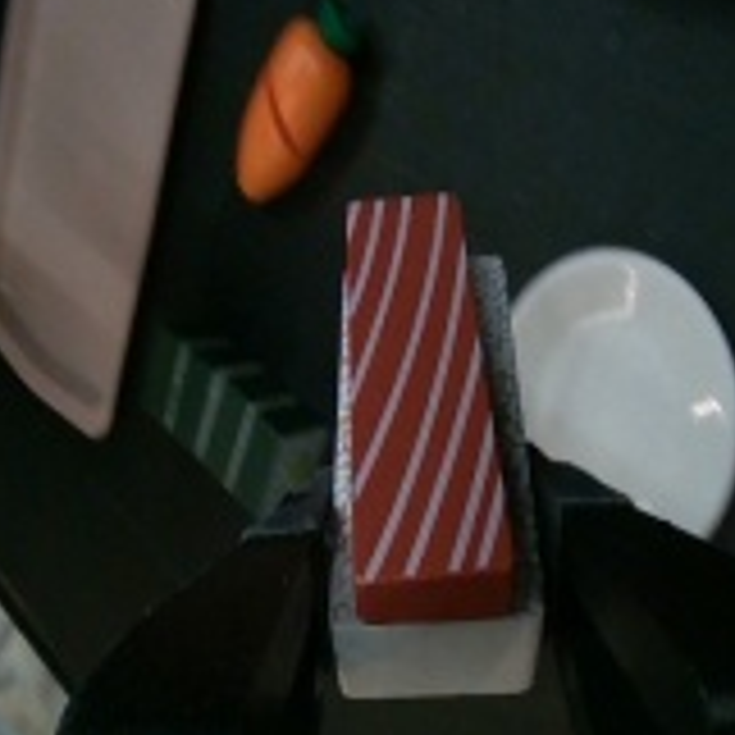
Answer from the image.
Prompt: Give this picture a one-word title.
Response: Sushi

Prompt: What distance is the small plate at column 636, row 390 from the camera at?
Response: About 28.4 centimeters

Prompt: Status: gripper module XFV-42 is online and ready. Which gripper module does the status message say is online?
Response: The gripper module that is online is XFV-42.

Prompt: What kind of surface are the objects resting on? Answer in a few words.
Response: A dark, flat tabletop

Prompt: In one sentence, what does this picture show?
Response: A black gripper holds a toy sushi piece with a striped red top and white base above a dark surface, with a toy carrot, a white dish, a green striped block and a pale pinkish tray nearby.

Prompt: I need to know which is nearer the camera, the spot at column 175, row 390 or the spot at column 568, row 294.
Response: The spot at column 568, row 294

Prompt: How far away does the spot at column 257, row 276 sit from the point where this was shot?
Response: About 39.0 centimeters

